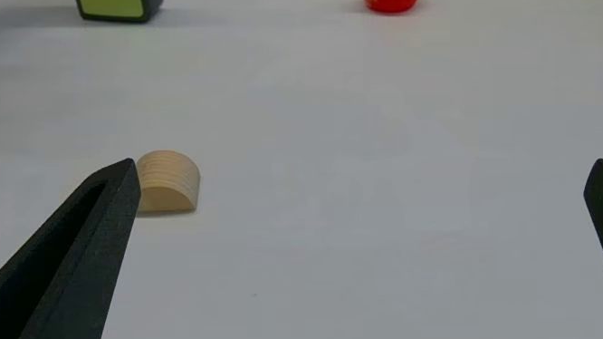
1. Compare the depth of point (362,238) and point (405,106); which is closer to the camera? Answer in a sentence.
Point (362,238) is closest.
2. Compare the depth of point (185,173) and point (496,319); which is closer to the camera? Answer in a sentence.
Point (496,319) is closest.
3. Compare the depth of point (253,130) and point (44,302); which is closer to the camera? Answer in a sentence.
Point (44,302) is closest.
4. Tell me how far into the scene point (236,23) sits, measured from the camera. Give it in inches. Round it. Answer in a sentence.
I'd say 22 inches.
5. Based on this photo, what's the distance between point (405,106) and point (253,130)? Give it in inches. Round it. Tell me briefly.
Around 5 inches.
